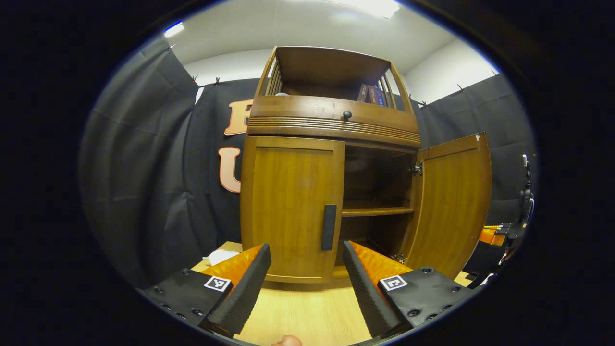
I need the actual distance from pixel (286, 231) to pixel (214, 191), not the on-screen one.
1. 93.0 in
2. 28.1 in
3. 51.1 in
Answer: 2
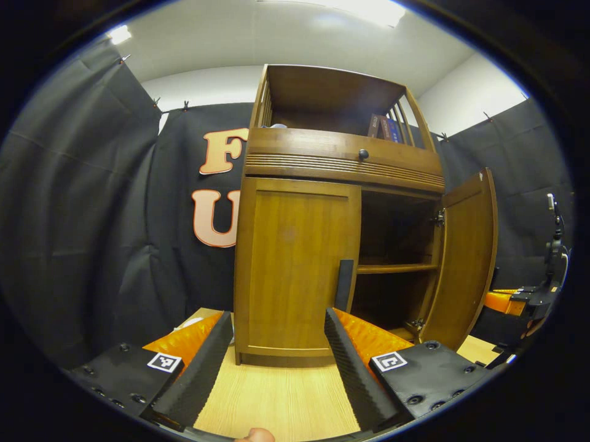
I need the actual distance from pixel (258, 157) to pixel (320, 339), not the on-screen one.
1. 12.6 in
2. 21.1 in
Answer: 2
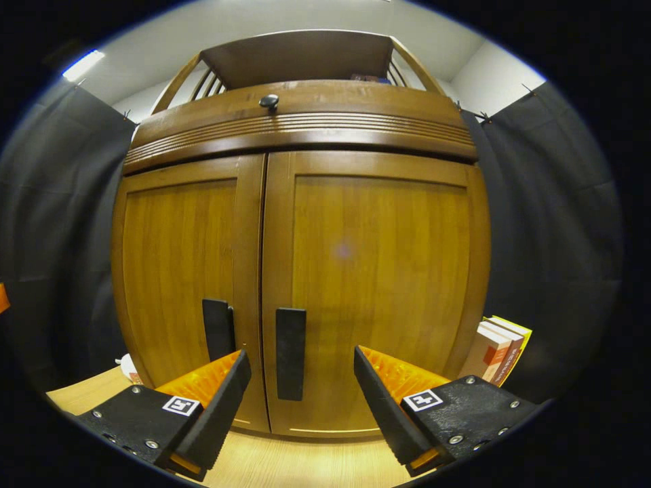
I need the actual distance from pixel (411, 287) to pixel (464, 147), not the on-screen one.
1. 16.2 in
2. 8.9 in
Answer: 2
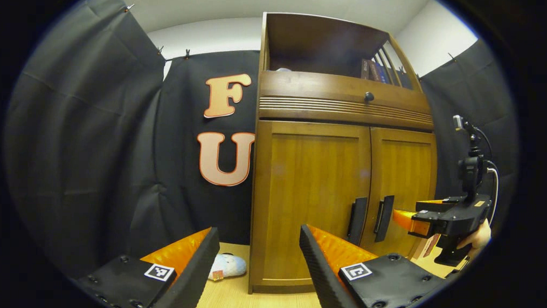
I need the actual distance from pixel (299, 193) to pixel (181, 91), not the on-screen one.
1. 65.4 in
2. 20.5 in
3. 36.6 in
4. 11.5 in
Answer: 3
